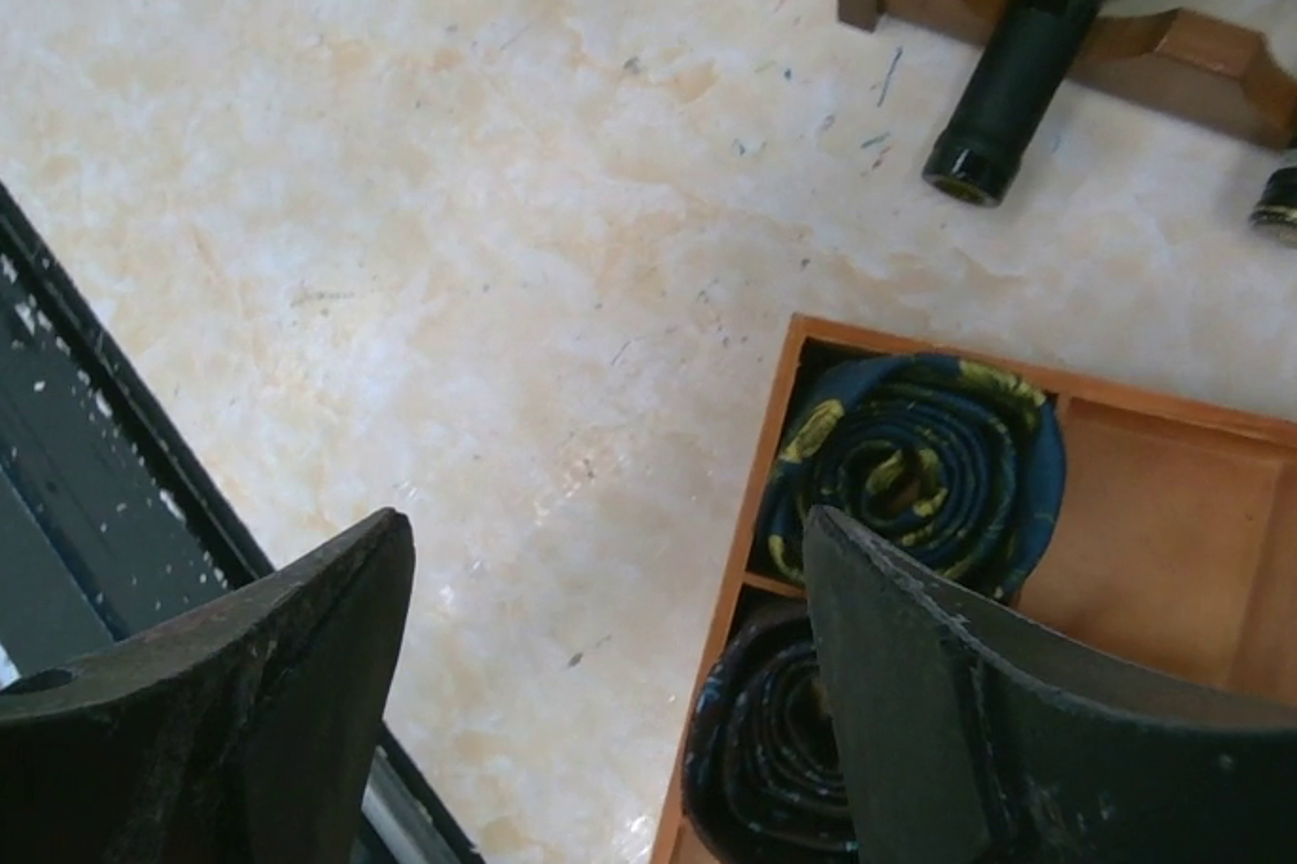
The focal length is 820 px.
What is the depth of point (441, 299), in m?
0.35
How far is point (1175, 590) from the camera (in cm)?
28.0
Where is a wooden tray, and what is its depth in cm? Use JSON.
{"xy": [1233, 570], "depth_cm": 27.6}
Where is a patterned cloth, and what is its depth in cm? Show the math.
Position in the image: (921, 447)
Edge pixels: (776, 461), (1062, 483)
Size in the image = √((1062 − 776)² + (483 − 461)²) = 287 px
True size ≈ 8.4 cm
Depth = focal length × true size / size in the image = 820 × 8.4 / 287 = 24.0 cm
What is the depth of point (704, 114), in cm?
33.1
